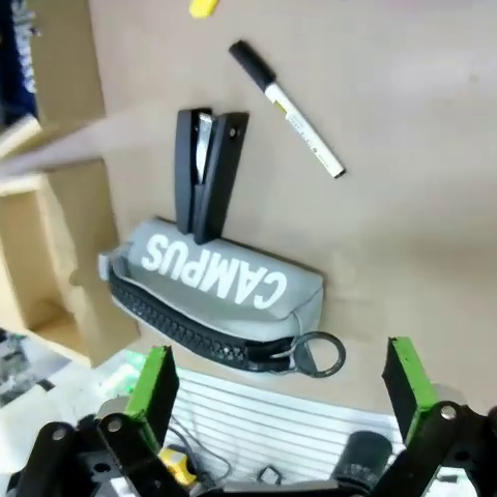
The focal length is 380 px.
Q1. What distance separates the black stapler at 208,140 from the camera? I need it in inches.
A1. About 11.7 inches

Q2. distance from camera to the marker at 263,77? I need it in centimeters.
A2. About 26.9 centimeters

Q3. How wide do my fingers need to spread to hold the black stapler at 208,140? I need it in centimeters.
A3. About 5.2 centimeters

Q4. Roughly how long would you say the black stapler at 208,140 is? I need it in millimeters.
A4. About 111 millimeters

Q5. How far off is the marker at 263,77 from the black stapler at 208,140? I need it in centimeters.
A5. About 6.8 centimeters

